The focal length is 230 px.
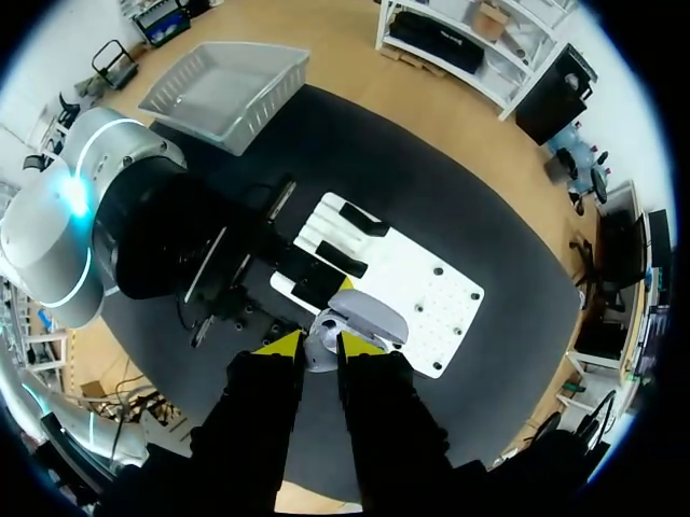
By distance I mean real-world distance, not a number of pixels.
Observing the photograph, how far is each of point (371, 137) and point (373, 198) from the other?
0.115 meters

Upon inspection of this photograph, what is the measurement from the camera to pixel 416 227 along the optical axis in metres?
0.324

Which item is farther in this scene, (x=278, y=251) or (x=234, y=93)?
(x=234, y=93)

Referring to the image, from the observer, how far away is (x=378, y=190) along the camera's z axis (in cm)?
33.2

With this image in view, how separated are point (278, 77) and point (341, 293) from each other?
349 mm

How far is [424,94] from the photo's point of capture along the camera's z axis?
4.052ft

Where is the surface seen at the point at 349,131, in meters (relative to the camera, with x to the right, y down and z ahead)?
(0.034, -0.202, 0.348)

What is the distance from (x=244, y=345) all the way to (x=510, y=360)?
0.470 m

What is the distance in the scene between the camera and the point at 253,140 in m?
0.347

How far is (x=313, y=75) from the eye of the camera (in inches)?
49.80

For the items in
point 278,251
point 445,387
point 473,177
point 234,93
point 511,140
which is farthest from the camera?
point 511,140

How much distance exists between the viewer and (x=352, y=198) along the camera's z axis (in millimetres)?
331

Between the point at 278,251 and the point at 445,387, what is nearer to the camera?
the point at 278,251

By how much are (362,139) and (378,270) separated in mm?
217

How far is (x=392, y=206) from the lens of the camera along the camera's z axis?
0.329 meters

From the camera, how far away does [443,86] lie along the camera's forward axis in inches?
49.16

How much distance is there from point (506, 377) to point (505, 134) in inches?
70.19

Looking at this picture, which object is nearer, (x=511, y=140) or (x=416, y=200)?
(x=416, y=200)

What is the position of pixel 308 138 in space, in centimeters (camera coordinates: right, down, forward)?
(-3.5, -18.8, 34.6)

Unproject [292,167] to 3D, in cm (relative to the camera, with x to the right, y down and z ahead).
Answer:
(-5.8, -13.2, 33.9)

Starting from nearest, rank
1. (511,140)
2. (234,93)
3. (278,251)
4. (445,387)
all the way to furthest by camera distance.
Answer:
(278,251) < (445,387) < (234,93) < (511,140)

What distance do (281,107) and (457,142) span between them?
4.278 ft

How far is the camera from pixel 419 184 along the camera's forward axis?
334 mm
